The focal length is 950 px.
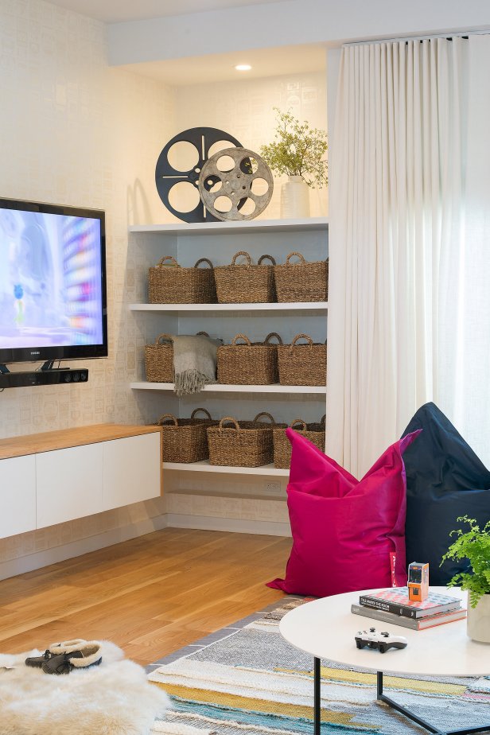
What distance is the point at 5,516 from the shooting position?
3836 millimetres

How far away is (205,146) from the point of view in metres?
5.23

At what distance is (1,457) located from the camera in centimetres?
382

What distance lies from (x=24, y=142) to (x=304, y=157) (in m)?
1.46

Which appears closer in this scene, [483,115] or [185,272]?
[483,115]

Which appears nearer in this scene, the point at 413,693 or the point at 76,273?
the point at 413,693

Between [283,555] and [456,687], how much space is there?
1.86m

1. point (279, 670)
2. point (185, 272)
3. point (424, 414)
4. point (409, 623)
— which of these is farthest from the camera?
point (185, 272)

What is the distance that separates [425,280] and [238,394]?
4.74ft

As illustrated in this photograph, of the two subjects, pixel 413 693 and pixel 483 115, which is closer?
pixel 413 693

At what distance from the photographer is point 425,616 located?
258cm

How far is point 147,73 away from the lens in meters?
5.31

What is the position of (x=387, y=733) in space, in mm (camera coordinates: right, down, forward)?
(405, 1039, 2691)

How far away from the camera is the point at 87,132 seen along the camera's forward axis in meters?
4.92

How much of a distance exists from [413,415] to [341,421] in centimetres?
38

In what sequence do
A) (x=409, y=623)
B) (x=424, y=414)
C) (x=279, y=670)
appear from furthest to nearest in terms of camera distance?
(x=424, y=414)
(x=279, y=670)
(x=409, y=623)

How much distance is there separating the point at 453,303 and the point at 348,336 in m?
0.53

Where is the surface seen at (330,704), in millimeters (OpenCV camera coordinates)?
(261, 1029, 2898)

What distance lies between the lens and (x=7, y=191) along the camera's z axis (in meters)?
4.38

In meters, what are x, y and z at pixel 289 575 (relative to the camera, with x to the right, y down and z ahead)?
(0.19, 0.89, 4.07)

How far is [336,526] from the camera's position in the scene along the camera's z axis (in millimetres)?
3848

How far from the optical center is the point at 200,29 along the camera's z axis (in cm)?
487

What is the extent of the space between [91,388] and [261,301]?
1001mm
